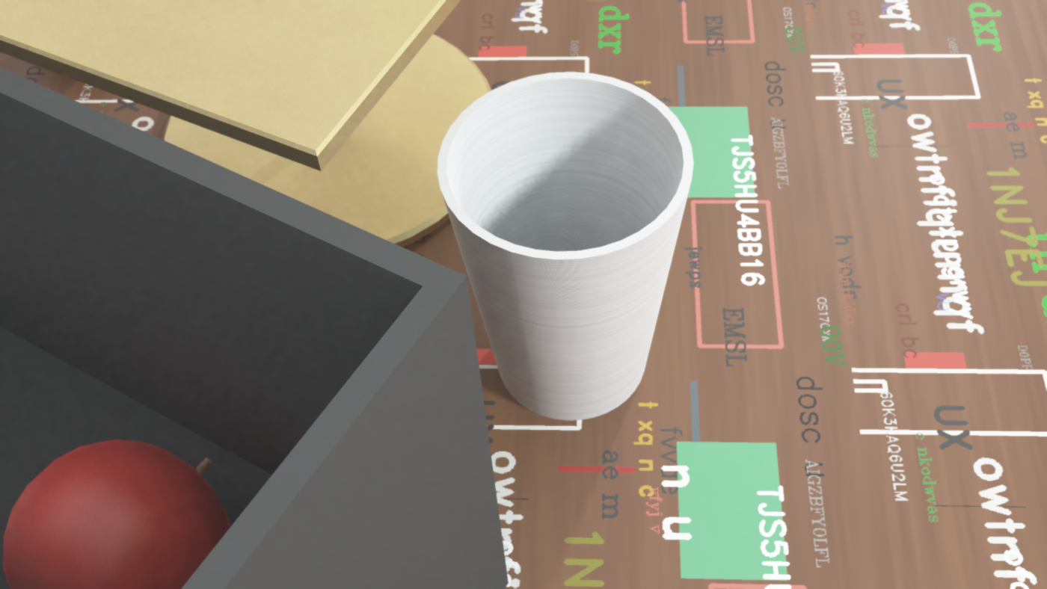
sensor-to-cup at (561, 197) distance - 47.1cm.
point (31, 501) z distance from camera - 39.2cm.
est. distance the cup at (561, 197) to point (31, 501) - 20.7cm.
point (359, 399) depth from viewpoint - 28.8cm.
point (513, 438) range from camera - 47.7cm.
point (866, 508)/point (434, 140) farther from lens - Point (434, 140).
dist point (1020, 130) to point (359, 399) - 38.2cm.
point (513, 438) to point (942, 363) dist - 16.5cm.
